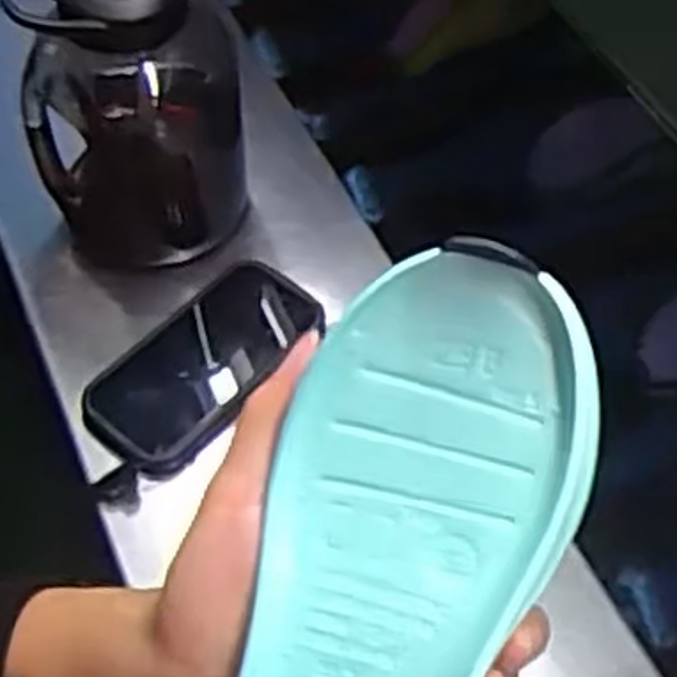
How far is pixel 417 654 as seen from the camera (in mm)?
326

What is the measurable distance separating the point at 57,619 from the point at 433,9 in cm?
75.3

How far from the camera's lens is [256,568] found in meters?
0.343

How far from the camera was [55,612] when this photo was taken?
1.227ft

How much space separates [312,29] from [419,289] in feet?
2.589

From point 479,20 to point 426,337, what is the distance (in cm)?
73.3

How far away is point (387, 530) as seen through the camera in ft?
1.096

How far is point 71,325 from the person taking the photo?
779 mm

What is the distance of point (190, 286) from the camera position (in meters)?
0.791

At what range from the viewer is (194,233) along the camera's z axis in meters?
0.815

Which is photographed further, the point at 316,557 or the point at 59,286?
the point at 59,286

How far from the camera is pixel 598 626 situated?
2.126 ft

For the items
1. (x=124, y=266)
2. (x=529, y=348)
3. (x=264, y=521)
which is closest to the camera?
(x=529, y=348)

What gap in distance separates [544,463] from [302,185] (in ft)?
1.910

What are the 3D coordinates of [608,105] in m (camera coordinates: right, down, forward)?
(0.209, -0.180, 0.894)

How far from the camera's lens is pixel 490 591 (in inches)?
12.60

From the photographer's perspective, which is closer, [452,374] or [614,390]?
[452,374]

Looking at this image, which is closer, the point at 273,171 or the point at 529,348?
the point at 529,348

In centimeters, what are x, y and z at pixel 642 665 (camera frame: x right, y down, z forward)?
(16.2, 17.3, 63.6)

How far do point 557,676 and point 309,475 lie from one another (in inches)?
13.57

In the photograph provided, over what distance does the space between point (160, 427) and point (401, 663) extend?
409mm

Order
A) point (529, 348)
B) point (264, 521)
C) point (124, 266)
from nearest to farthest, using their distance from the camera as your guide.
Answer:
1. point (529, 348)
2. point (264, 521)
3. point (124, 266)

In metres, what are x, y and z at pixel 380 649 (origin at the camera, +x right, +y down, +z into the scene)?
(0.012, 0.085, 0.330)
